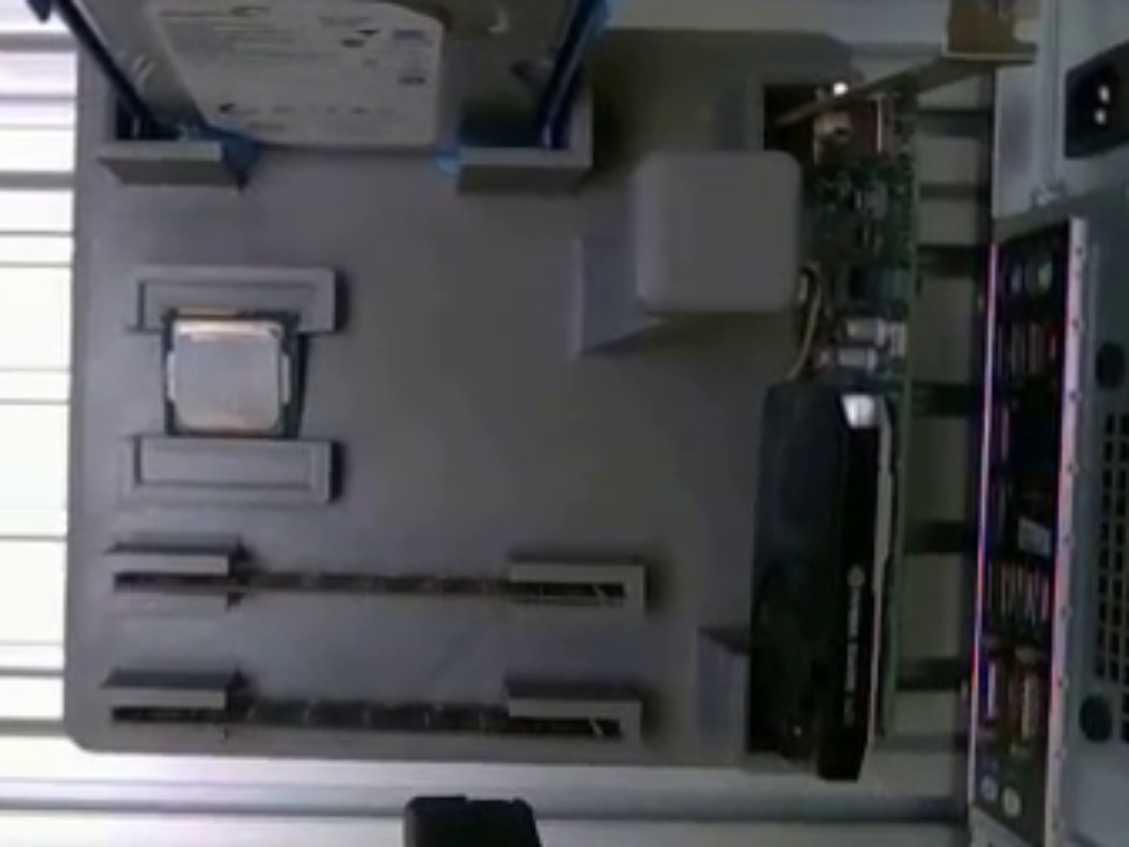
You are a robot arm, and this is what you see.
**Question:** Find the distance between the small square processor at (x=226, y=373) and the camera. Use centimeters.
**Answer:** It's 36.3 cm away.

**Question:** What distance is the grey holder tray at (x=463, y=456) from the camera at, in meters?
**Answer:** Around 0.370 m.

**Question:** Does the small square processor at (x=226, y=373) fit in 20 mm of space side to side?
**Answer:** No.

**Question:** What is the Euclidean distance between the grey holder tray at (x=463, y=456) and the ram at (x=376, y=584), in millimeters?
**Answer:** 43 mm or so.

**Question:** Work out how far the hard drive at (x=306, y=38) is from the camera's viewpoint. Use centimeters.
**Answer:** Around 27.3 cm.

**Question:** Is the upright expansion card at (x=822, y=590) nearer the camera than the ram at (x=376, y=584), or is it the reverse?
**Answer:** That's the upright expansion card.

